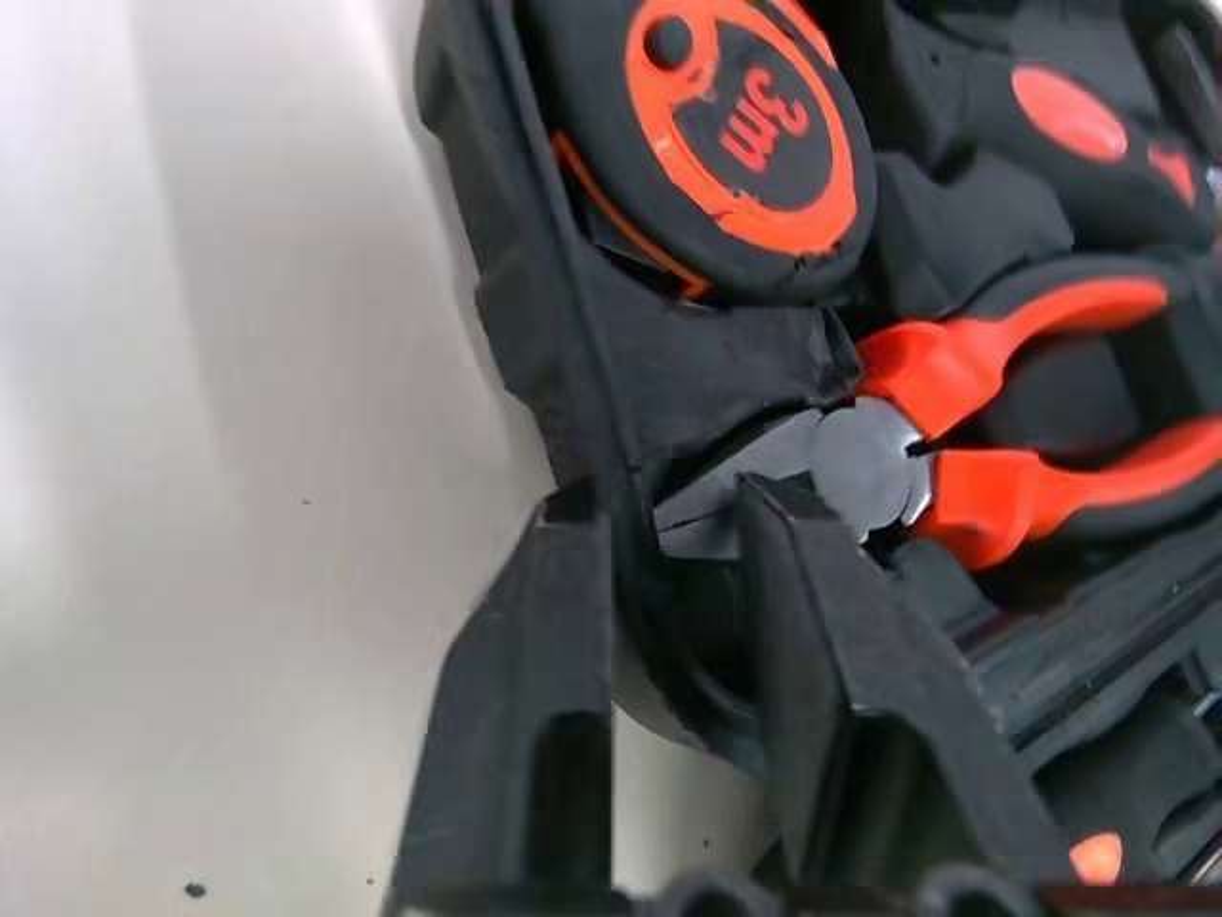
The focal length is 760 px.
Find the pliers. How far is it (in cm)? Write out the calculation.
Position in the image: (982, 501)
Endpoints: (901, 324), (960, 561)
Size in pixels = √((960 − 901)² + (561 − 324)²) = 244 px
Physical size ≈ 4.0 cm
Depth = focal length × physical size / size in pixels = 760 × 4.0 / 244 = 12.5 cm
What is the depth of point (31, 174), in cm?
9.9
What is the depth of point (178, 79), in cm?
11.1
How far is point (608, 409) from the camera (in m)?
0.09
